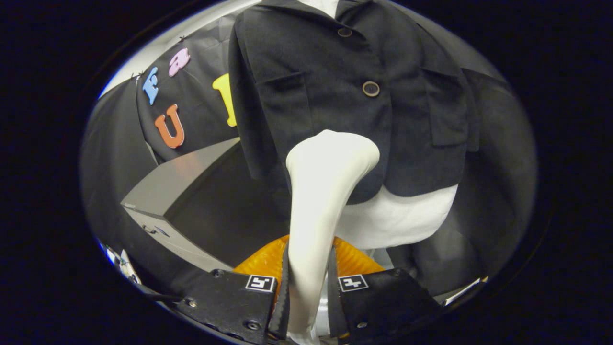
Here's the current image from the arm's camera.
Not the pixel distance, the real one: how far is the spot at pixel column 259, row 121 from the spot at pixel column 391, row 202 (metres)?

Around 0.305 metres, point to point.

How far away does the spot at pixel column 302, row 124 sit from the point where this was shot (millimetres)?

Around 218 millimetres.

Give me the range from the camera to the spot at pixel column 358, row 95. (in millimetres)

About 180 millimetres.

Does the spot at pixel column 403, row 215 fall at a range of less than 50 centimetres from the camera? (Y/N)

Y

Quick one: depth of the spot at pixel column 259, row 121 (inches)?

The depth is 10.9 inches.

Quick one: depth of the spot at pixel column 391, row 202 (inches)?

Depth: 9.6 inches.

